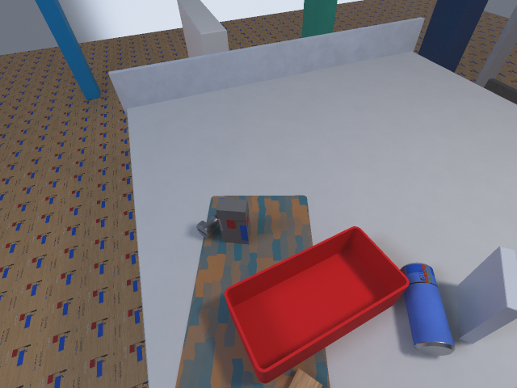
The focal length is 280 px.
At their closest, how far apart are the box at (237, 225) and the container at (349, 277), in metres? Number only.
0.100
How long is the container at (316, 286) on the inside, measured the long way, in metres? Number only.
0.259
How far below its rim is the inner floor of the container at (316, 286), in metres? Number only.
0.069
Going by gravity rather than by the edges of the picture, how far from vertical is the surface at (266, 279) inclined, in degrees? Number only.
0
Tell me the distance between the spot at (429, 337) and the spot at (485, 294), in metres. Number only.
0.104
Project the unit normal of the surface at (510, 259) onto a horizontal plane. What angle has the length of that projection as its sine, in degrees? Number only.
0
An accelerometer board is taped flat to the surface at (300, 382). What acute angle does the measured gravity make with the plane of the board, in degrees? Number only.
90
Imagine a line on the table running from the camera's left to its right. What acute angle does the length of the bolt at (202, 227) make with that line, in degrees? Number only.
51
